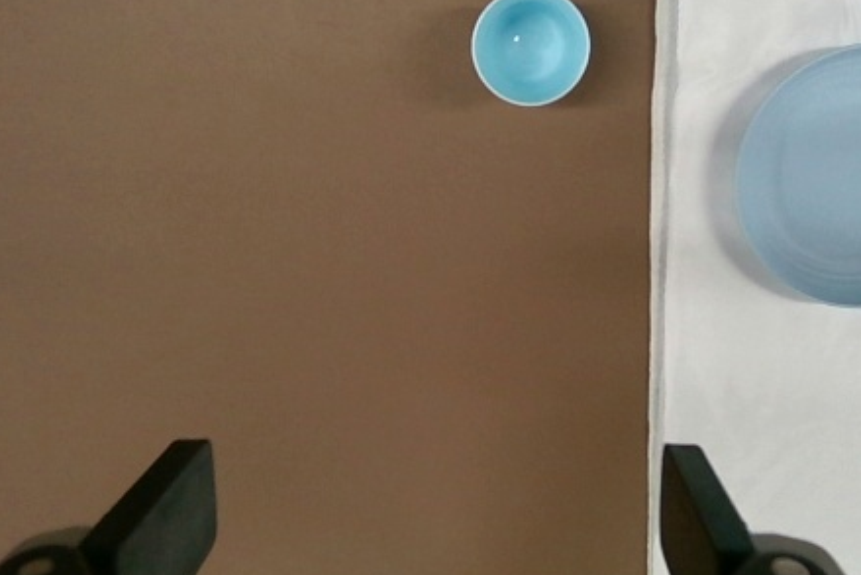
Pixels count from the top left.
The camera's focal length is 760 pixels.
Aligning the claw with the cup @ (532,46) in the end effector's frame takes 45 mm to the right and 142 mm up.
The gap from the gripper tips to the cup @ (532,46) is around 446 mm.
